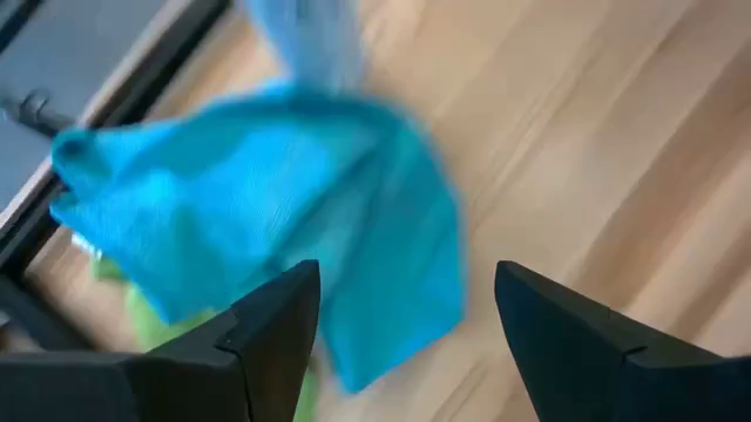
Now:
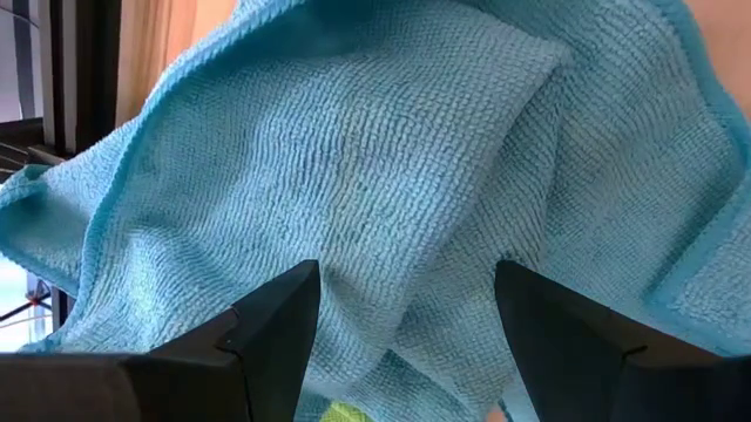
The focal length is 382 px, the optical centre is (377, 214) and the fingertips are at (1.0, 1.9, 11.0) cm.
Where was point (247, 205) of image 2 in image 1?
[227, 173]
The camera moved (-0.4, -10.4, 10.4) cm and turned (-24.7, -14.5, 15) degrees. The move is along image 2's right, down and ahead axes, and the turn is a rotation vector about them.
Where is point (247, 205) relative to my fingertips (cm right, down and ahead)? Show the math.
In image 1: (227, 173)
Lens distortion: small
Without the rotation = (227, 173) rotated by (24.7, 14.5, -15) degrees = (291, 30)
Parallax in y = 30 − 205 = -175 px
Pixels from centre = 30 − 214 = -184 px
Depth = (focal length × move down − pixels from centre × move ahead) / parallax = (382 × (-10.4) − (-184) × 10.4) / (-175) = (-3972.8 − (-1913.6)) / (-175) = -2059.2 / (-175) = 11.8 cm
Right of the camera = (x − centre x) × depth / focal length = (247 − 377) × 11.8 / 382 = -4.0 cm
Down from the camera = (y − centre y) × depth / focal length = (205 − 214) × 11.8 / 382 = -0.3 cm
From the fingertips = (right, down, depth) − fingertips = (-4.0, -0.3, 11.8) − (1.0, 1.9, 11.0) = (-5.0, -2.2, 0.8) cm
If I closed now, would that point be between the fingertips? no
